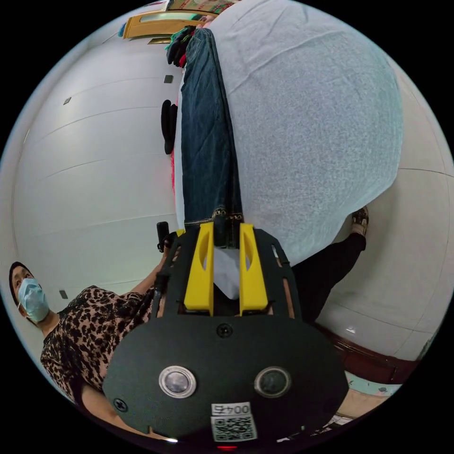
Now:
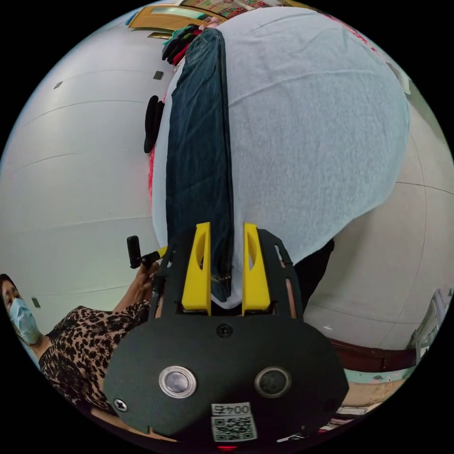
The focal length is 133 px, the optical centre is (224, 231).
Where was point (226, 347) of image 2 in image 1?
on the gripper
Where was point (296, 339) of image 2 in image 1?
on the gripper
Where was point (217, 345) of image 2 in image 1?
on the gripper
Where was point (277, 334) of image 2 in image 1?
on the gripper
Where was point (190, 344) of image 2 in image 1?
on the gripper
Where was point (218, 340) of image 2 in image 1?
on the gripper
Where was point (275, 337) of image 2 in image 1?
on the gripper
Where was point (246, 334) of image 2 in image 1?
on the gripper
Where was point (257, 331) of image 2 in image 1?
on the gripper
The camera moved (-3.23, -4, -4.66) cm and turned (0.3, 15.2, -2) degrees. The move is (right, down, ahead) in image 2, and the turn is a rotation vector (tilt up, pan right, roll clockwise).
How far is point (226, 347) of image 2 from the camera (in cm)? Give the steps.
Match in image 1: it moves with the camera, so can't triangulate
Depth: about 3.9 cm
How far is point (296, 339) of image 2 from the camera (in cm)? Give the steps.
Match in image 1: it moves with the camera, so can't triangulate
Depth: about 3.9 cm
